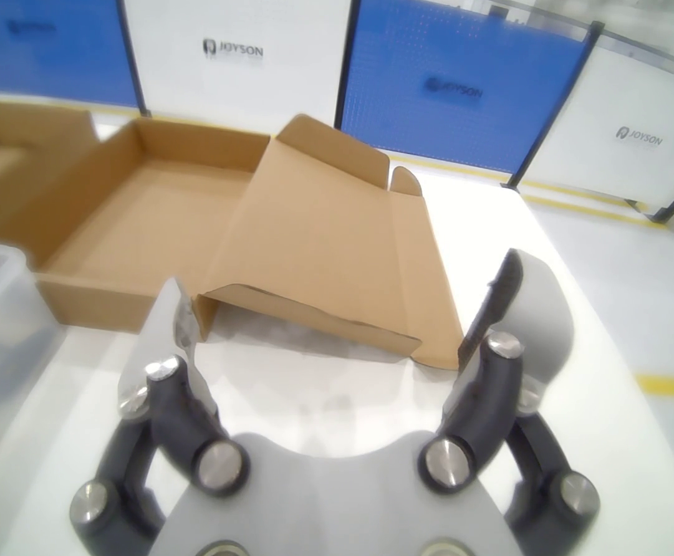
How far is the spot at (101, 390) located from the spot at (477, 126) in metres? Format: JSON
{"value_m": 2.57}
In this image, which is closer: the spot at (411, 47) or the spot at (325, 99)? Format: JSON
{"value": "spot at (411, 47)"}
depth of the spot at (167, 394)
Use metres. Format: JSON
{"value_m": 0.07}
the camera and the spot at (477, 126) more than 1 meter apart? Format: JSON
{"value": true}
